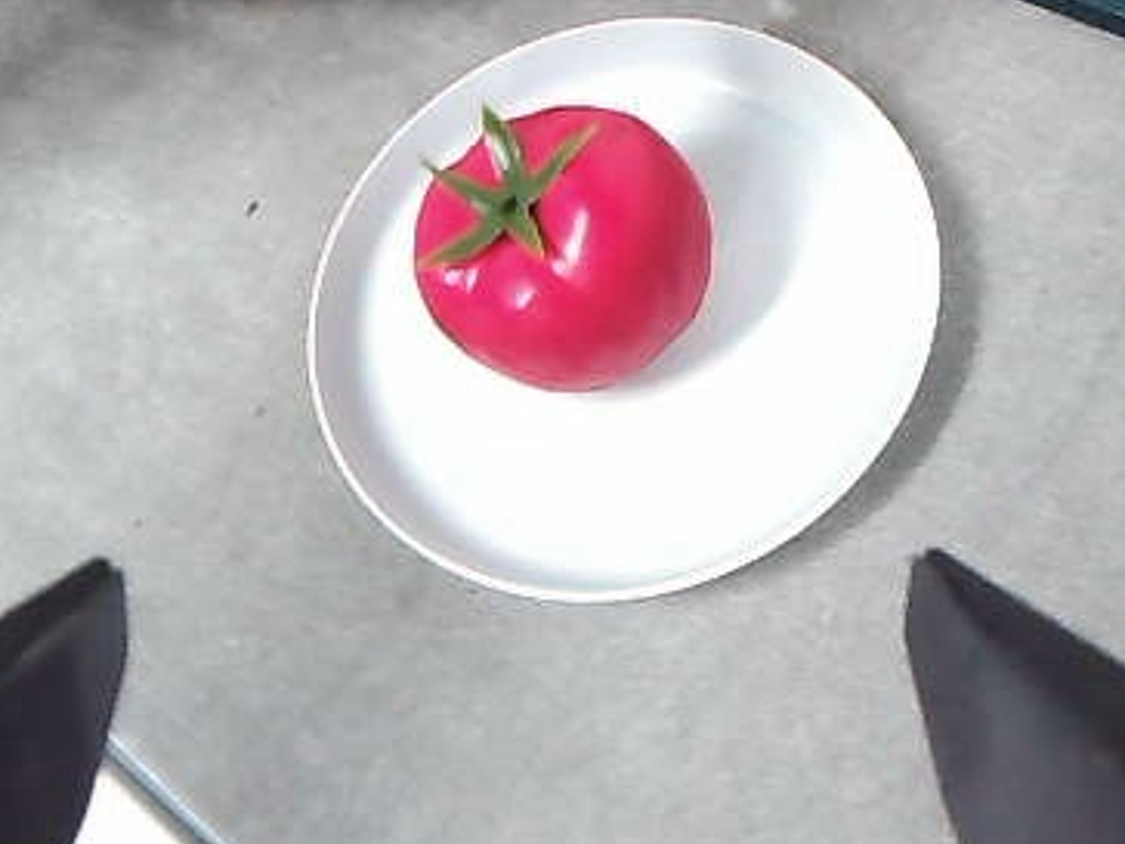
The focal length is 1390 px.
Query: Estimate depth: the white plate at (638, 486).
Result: 38.2 centimetres
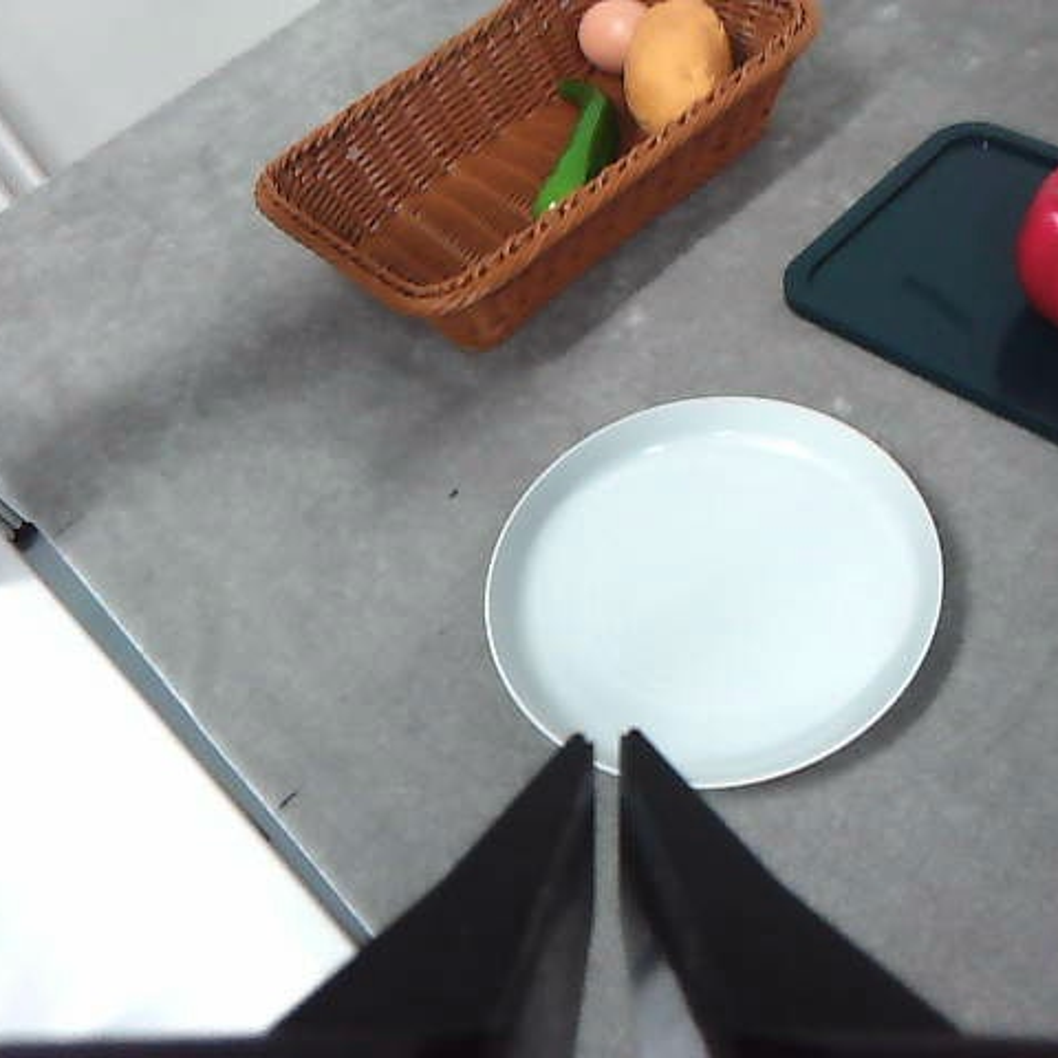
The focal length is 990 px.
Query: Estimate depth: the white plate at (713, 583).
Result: 41.4 centimetres
